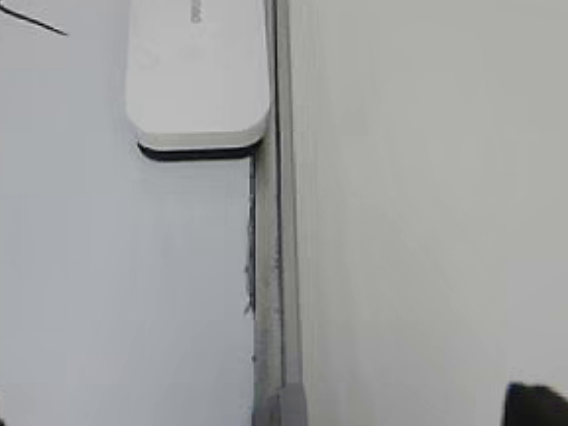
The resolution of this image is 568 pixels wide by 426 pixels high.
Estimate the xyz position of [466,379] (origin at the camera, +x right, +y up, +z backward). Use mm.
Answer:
(69, -63, -364)

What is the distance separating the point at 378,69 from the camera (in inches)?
18.21

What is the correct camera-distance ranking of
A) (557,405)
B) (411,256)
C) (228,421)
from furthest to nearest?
1. (411,256)
2. (228,421)
3. (557,405)

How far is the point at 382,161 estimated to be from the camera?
0.428 meters

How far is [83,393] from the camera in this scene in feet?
1.136

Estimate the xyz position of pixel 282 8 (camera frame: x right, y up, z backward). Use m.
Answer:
(-0.001, 0.101, -0.483)

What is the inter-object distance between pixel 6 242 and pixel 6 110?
73 millimetres

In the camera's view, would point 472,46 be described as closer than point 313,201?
No

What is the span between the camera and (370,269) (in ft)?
1.289

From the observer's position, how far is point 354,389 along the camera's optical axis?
360mm

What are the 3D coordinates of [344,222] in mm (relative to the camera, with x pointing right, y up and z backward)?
(26, -4, -407)

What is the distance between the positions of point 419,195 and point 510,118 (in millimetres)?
64

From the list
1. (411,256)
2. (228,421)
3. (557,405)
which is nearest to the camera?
(557,405)

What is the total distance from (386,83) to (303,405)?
17.8 cm

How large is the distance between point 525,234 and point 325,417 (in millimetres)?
121

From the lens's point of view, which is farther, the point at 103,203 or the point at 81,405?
the point at 103,203

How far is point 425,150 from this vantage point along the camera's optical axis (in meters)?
0.433

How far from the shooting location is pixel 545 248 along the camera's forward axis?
0.402 metres

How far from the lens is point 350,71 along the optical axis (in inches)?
18.18

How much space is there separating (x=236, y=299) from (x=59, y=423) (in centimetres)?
8.1

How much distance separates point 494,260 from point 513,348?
0.041 meters

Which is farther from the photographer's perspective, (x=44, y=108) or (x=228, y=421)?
(x=44, y=108)

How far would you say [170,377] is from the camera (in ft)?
1.146
